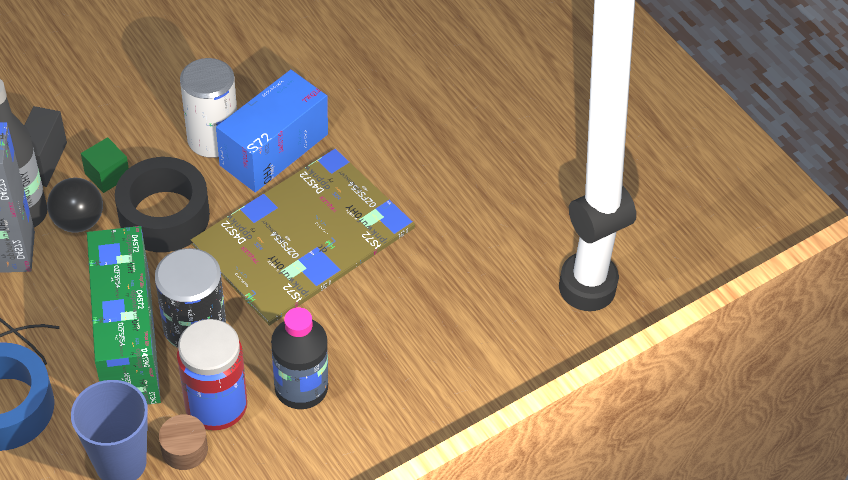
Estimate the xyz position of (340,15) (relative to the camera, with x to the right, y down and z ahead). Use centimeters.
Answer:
(-11.4, -30.6, 228.0)

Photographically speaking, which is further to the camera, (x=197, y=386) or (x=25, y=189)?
(x=25, y=189)

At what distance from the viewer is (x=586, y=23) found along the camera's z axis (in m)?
2.288

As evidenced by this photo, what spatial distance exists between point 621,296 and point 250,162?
0.481 metres

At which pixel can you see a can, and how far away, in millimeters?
[188,291], 1868 millimeters

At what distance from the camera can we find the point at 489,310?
2.000 meters

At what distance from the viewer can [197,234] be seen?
204.1 cm

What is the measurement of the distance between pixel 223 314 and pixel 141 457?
0.680 feet

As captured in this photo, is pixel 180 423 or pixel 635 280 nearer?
pixel 180 423

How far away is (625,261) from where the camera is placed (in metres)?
2.050

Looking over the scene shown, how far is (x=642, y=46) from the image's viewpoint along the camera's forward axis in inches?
89.20

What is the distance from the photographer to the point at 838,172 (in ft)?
9.915

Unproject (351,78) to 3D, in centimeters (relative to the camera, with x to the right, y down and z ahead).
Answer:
(-9.6, -21.4, 221.3)

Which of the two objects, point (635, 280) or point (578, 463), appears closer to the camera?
point (578, 463)

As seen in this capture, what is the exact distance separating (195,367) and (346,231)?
33.8cm

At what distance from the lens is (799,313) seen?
1.805 metres

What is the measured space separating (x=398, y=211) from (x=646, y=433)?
45.5 centimetres

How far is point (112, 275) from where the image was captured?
188.5 cm

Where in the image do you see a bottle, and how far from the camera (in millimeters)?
(300, 360), 1830 millimeters
